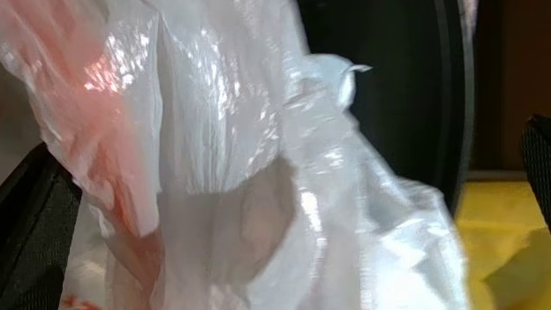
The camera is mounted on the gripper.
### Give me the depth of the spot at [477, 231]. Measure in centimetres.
81.4cm

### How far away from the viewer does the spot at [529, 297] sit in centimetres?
81.2cm

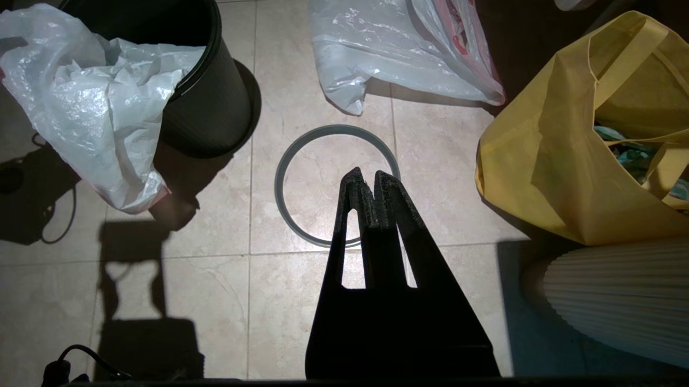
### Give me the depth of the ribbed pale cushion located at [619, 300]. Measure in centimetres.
38.7cm

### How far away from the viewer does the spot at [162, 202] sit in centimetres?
69.1cm

